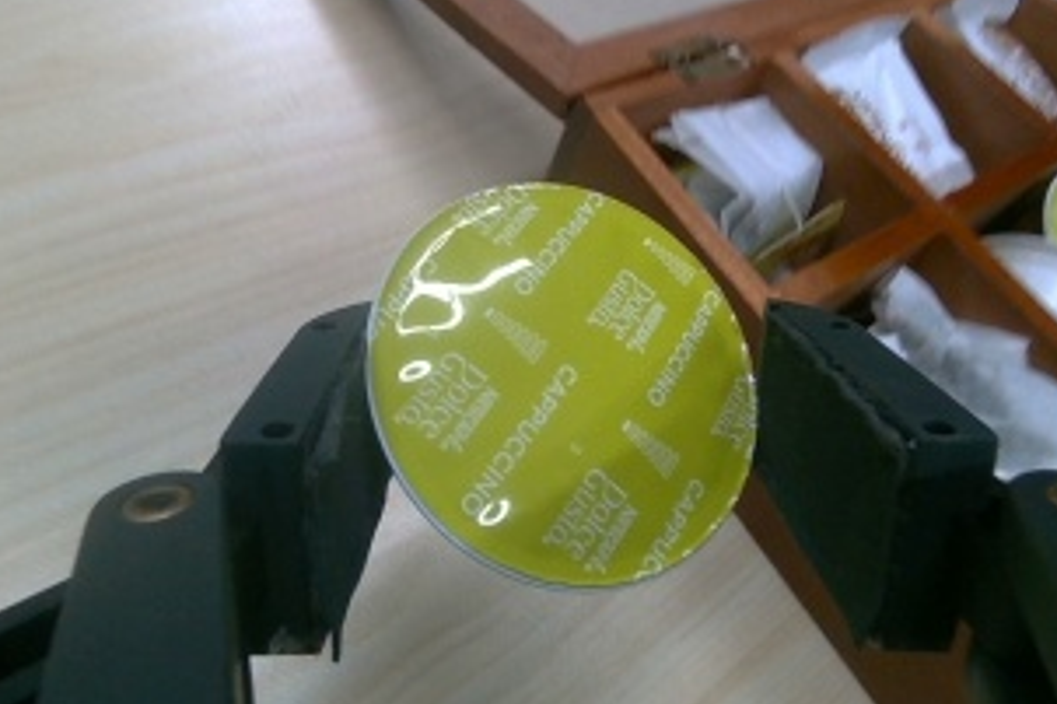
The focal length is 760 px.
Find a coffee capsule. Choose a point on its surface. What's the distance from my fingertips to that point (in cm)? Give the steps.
Where the fingertips would meet: pixel (565, 362), depth ≈ 11.4 cm
Coffee capsule: pixel (558, 383), depth ≈ 9.2 cm
Ahead = object depth - fingertip depth = 9.2 - 11.4 = -2.2 cm
Right of the fingertips ≈ -0.3 cm
Down from the fingertips ≈ 0.1 cm
Straight-line distance = √(ahead² + right² + down²) = √((-2.2)² + (-0.3)² + 0.1²) = 2.2 cm
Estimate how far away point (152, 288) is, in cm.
18.3
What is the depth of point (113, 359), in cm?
17.2
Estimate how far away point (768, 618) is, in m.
0.172
